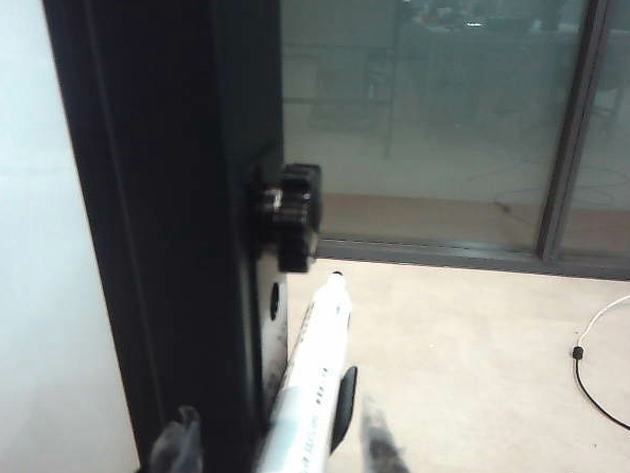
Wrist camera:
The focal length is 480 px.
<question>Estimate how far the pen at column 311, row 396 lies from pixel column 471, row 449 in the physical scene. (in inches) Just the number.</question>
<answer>44.8</answer>
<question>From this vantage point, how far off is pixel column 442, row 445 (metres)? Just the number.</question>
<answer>1.102</answer>
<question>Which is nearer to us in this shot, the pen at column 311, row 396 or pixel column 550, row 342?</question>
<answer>pen at column 311, row 396</answer>
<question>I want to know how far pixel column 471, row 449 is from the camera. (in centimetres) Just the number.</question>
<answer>109.5</answer>
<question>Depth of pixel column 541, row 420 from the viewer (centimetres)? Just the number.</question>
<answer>117.0</answer>
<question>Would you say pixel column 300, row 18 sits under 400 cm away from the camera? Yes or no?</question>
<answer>yes</answer>
